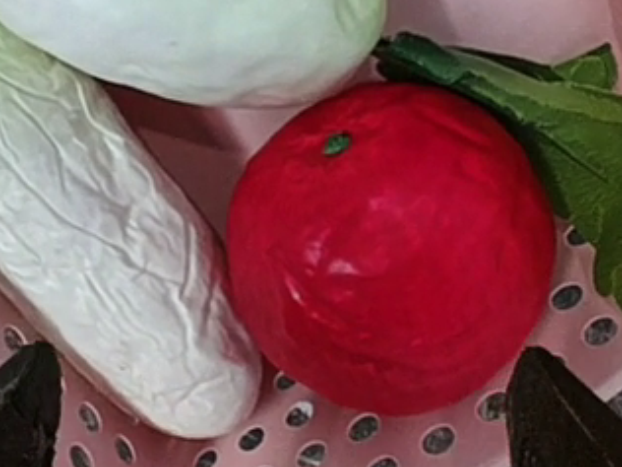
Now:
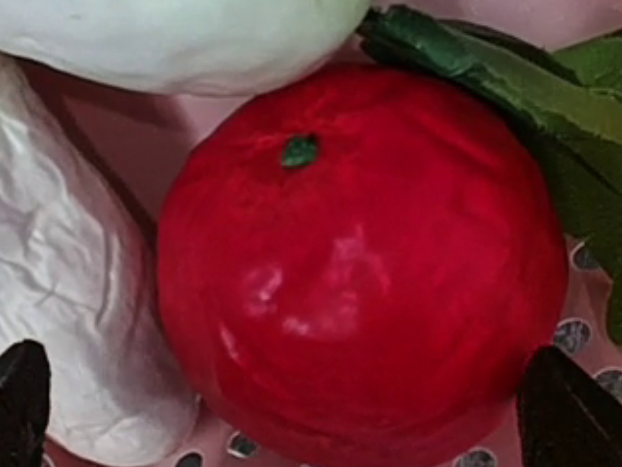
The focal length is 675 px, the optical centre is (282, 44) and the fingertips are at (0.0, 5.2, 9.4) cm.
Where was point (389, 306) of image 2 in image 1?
[413, 244]
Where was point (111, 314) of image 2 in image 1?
[191, 288]
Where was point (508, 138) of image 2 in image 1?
[498, 129]
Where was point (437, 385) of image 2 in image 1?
[455, 312]
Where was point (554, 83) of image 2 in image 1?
[527, 81]
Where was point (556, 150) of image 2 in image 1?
[537, 139]
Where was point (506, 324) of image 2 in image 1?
[504, 260]
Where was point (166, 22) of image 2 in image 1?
[237, 46]
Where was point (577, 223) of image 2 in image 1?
[564, 202]
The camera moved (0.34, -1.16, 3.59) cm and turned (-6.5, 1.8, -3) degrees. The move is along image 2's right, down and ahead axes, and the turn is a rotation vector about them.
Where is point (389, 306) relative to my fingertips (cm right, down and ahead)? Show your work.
In image 1: (413, 244)
Lens distortion: large, but it mostly cancels out here
Without the rotation = (413, 244) rotated by (6.5, -1.8, 3) degrees = (380, 168)
Shift in y = 168 - 306 = -138 px
Pixels from centre = 168 - 44 = 124 px
Depth = (focal length * move down - pixels from centre * move ahead) / shift = (675 * (-1.16) - 124 * 3.59) / (-138) = (-783 - 445.16) / (-138) = -1228.16 / (-138) = 8.9 cm
Right of the camera: about 1.5 cm
Down from the camera: about 3.7 cm
From the fingertips = (right, down, depth) - fingertips = (1.5, 3.7, 8.9) - (0.0, 5.2, 9.4) = (1.5, -1.5, -0.5) cm
Between the fingers? maybe
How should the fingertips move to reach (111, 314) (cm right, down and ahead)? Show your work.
In image 1: (191, 288)
Lens distortion: large, but it mostly cancels out here
Without the rotation = (191, 288) rotated by (6.5, -1.8, 3) degrees = (162, 200)
Shift in y = 200 - 314 = -114 px
Pixels from centre = 200 - 44 = 156 px
Depth = (focal length * move down - pixels from centre * move ahead) / shift = (675 * (-1.16) - 156 * 3.59) / (-114) = (-783 - 560.04) / (-114) = -1343.04 / (-114) = 11.8 cm
Right of the camera: about -3.2 cm
Down from the camera: about 5.1 cm
From the fingertips = (right, down, depth) - fingertips = (-3.2, 5.1, 11.8) - (0.0, 5.2, 9.4) = (-3.2, -0.1, 2.4) cm
Between the fingers? no
